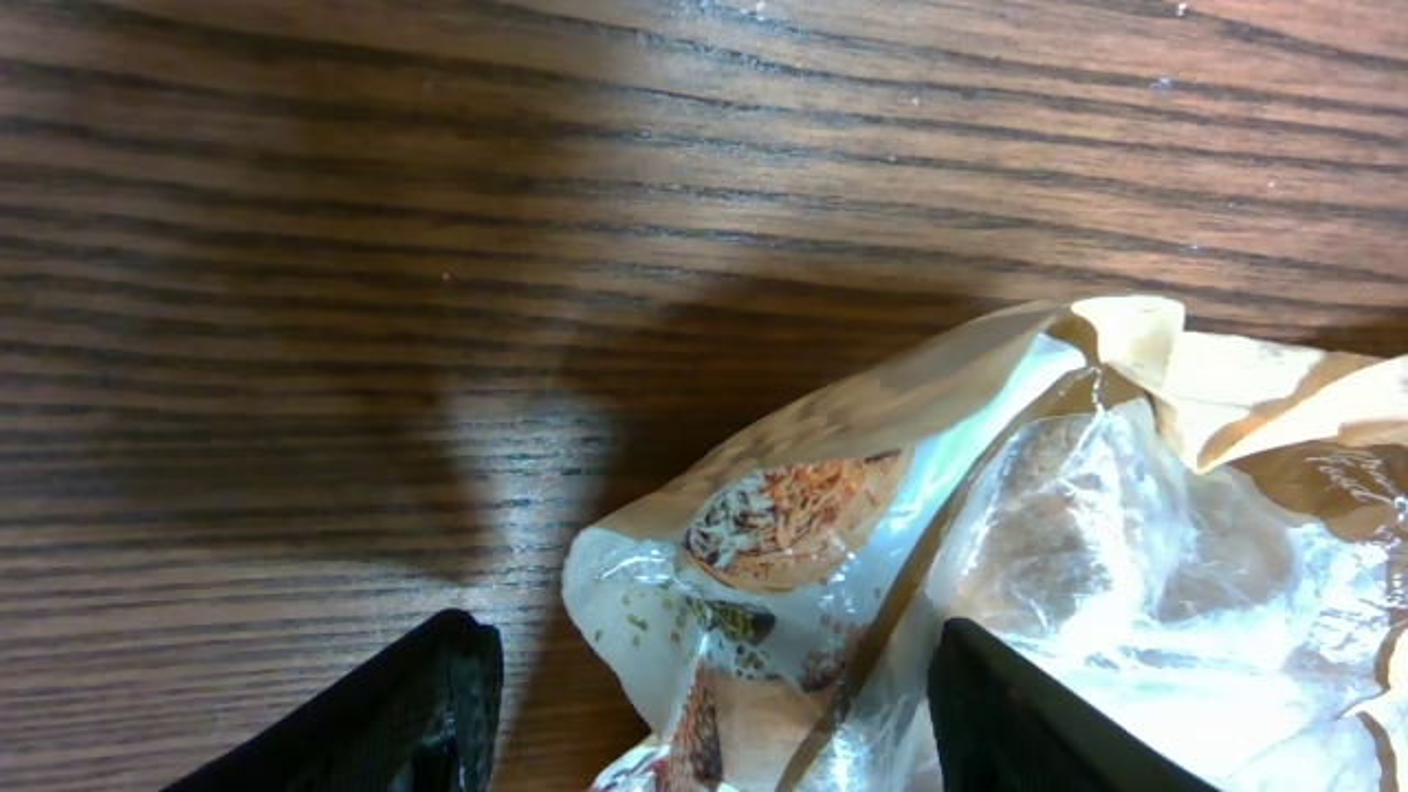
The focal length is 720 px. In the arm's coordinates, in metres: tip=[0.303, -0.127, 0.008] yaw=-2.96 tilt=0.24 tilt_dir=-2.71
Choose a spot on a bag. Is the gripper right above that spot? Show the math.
Bag: at (804, 529)
Going straight down, the gripper lands at: (699, 650)
Gap right in the image ≈ 0.011 m
Gap up in the image ≈ 0.021 m
Image right, in the arm's axes = (cos(yaw), sin(yaw)) = (cos(-2.96), sin(-2.96)) = (-0.984, -0.181)
Image up, in the arm's axes = (-sin(yaw), cos(yaw)) = (0.181, -0.984)
Move = gap right × image right + gap up × image up = 0.011 × (-0.984, -0.181) + 0.021 × (0.181, -0.984) = (-0.007, -0.023) m
Goal = tip + move = (0.303, -0.127) + (-0.007, -0.023) = (0.296, -0.150) m
Distance to move = √((-0.007)² + (-0.023)²) = 0.024 m
Lined up (within 0.02 m)? 0.024 ≥ 0.02, so no
